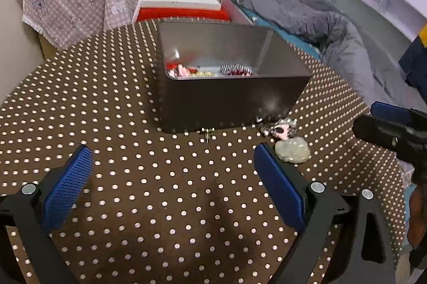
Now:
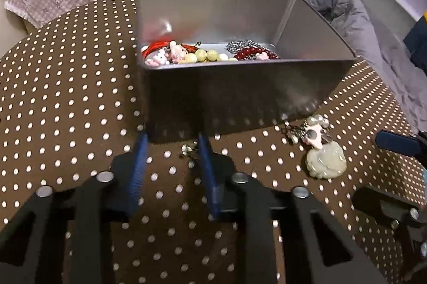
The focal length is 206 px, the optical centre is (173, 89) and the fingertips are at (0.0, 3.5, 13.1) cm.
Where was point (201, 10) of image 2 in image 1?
[201, 43]
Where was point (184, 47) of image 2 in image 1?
[188, 69]
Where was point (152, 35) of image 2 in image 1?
[165, 59]
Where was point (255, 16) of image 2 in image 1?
[242, 47]
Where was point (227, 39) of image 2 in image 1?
[220, 63]
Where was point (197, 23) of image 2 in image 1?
[198, 52]
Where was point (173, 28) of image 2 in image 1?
[180, 55]
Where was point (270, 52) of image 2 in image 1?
[252, 73]
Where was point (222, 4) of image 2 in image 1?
[218, 39]
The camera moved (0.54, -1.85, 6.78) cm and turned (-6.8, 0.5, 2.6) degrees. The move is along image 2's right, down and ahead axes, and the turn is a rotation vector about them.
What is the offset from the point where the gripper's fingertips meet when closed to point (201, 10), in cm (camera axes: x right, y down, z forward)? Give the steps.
Same point in image 1: (201, 43)
Lens distortion: small
Without the rotation = (201, 43) rotated by (6.8, -0.5, -2.6) degrees = (197, 15)
Disparity in y = 15 - 10 = 5 px, too small to triangulate
Estimated depth ≈ 15.7 cm
Right of the camera ≈ 2.2 cm
Down from the camera ≈ -6.4 cm
Offset = (right, down, depth) - fingertips = (2.2, -6.4, 15.7) - (0.0, 3.5, 13.1) = (2.2, -9.9, 2.6) cm
Between the fingers? no
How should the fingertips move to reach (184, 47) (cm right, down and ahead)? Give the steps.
Same point in image 1: (188, 69)
Lens distortion: small
Without the rotation = (188, 69) rotated by (6.8, -0.5, -2.6) degrees = (185, 43)
Disparity in y = 43 - 47 = -4 px, too small to triangulate
Estimated depth ≈ 17.3 cm
Right of the camera = (x - centre x) × depth / focal length = (184 - 173) × 17.3 / 206 = 0.9 cm
Down from the camera = (y - centre y) × depth / focal length = (47 - 89) × 17.3 / 206 = -3.5 cm
Offset = (right, down, depth) - fingertips = (0.9, -3.5, 17.3) - (0.0, 3.5, 13.1) = (0.9, -7.0, 4.2) cm
Between the fingers? no
